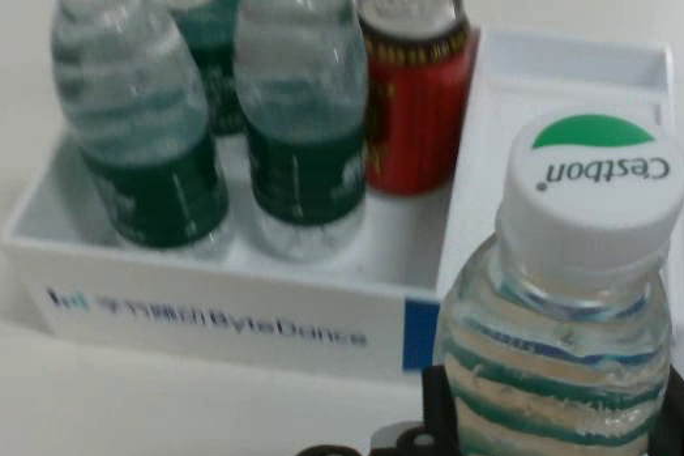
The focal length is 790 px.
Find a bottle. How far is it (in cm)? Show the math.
Location: (132, 97)
Edge pixels: (79, 144), (207, 112)
Size in pixels = √((207 − 79)² + (144 − 112)²) = 132 px
Real size ≈ 5.8 cm
Depth = focal length × real size / size in pixels = 790 × 5.8 / 132 = 34.7 cm
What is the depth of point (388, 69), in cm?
38.9
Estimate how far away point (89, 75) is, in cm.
32.8
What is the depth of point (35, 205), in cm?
37.6
